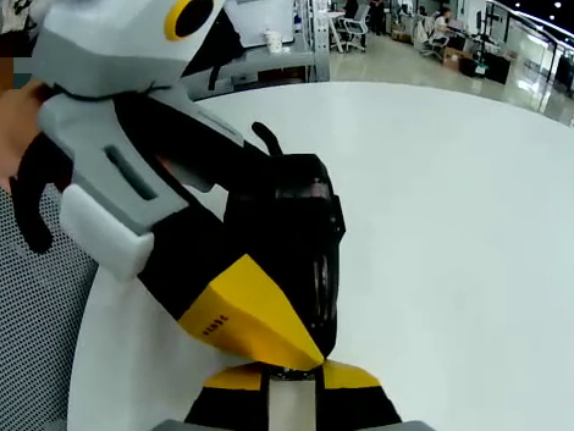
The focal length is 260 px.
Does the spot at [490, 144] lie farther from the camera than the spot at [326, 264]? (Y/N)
Y
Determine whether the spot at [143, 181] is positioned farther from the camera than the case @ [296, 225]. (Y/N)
N
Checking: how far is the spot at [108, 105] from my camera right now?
approximately 7 cm
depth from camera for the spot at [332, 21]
approximately 340 cm
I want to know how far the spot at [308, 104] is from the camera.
approximately 35 cm
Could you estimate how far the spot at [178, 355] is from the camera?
approximately 13 cm
